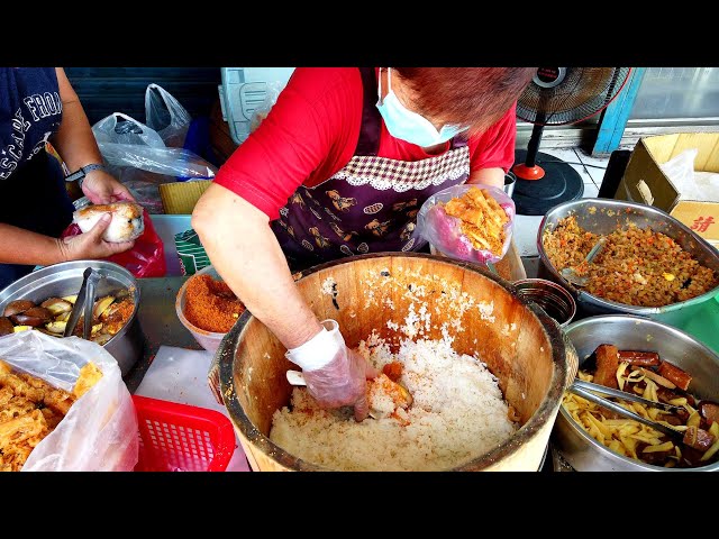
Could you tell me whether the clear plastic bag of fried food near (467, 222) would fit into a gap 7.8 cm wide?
no
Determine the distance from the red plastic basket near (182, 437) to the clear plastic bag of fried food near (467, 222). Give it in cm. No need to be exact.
53 cm
